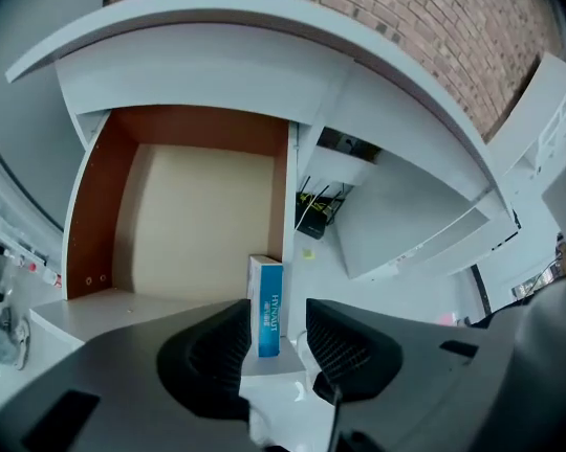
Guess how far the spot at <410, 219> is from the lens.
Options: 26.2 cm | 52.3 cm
52.3 cm
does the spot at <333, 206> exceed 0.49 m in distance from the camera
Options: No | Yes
Yes
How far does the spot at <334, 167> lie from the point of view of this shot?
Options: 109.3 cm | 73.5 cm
73.5 cm
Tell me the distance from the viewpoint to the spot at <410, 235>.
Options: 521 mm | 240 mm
521 mm
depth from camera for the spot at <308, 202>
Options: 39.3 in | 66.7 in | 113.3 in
39.3 in
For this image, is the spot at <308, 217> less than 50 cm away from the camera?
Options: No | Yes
No
